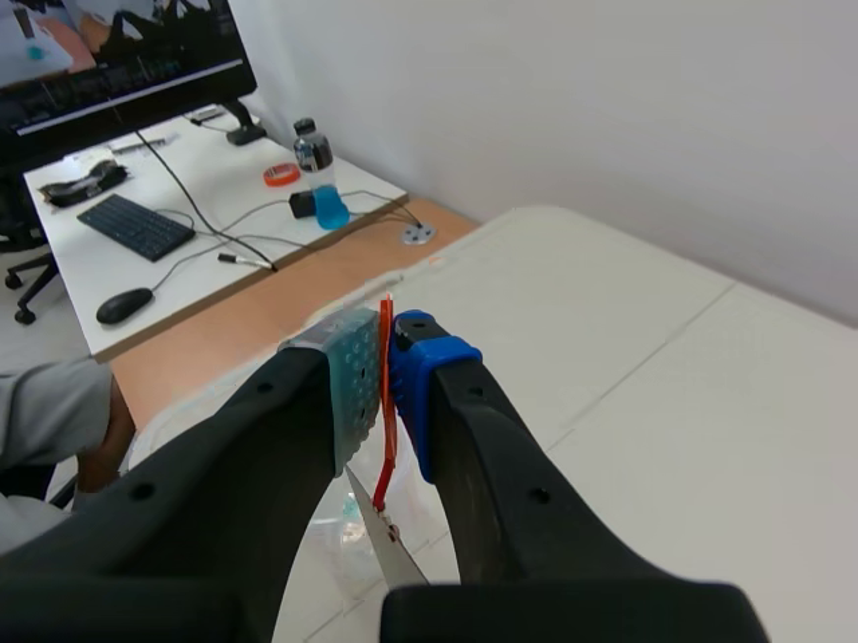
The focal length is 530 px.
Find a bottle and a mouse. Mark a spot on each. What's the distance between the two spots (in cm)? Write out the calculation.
Bottle: at (310, 145), depth ~ 100.1 cm
Mouse: at (122, 304), depth ~ 98.5 cm
Gap across the image ~ 46.7 cm
Depth gap = 100.1 - 98.5 = 1.6 cm
Straight-line distance = sqrt(gap across the image**2 + depth gap**2) = sqrt(46.7**2 + 1.6**2) = 46.7 cm
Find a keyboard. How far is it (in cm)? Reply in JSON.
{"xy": [141, 224], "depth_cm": 124.2}
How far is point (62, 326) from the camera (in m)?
2.287
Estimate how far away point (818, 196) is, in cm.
53.8
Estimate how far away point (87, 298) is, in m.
1.061
